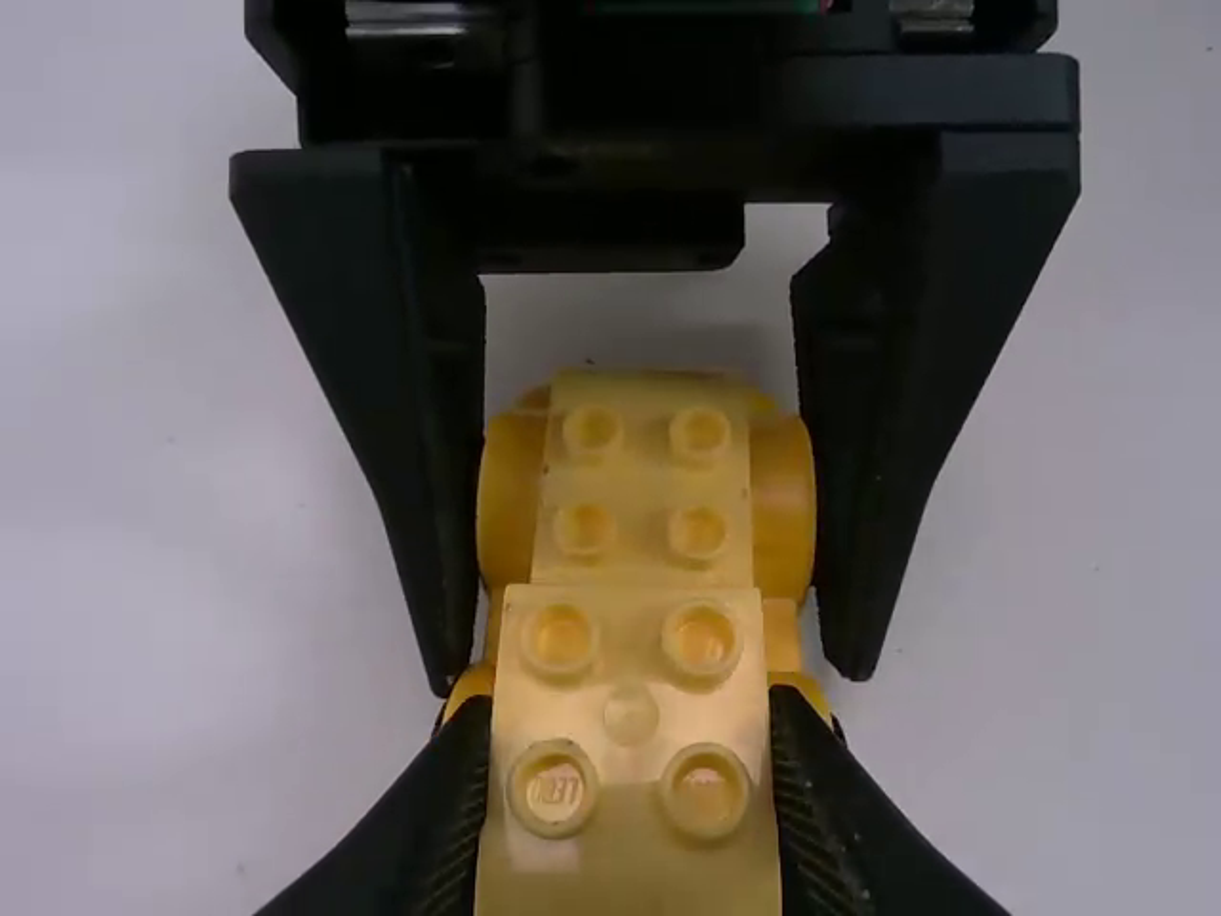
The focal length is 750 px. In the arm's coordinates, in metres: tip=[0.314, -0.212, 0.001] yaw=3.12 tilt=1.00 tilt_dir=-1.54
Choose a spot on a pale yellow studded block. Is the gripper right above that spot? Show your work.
Pale yellow studded block: pixel (628, 716)
Where the gripper would land: (630, 735)
Gap right in the image ≈ 0.001 m
Gap up in the image ≈ 0.000 m
Image right, in the arm's axes = (cos(yaw), sin(yaw)) = (cos(3.12), sin(3.12)) = (-1.000, 0.022)
Image up, in the arm's axes = (-sin(yaw), cos(yaw)) = (-0.022, -1.000)
Move = gap right × image right + gap up × image up = 0.001 × (-1.000, 0.022) + 0.000 × (-0.022, -1.000) = (-0.001, 0.000) m
Goal = tip + move = (0.314, -0.212) + (-0.001, 0.000) = (0.313, -0.212) m
Distance to move = √((-0.001)² + 0.000²) = 0.001 m
Lined up (within 0.02 m)? 0.001 < 0.02, so yes
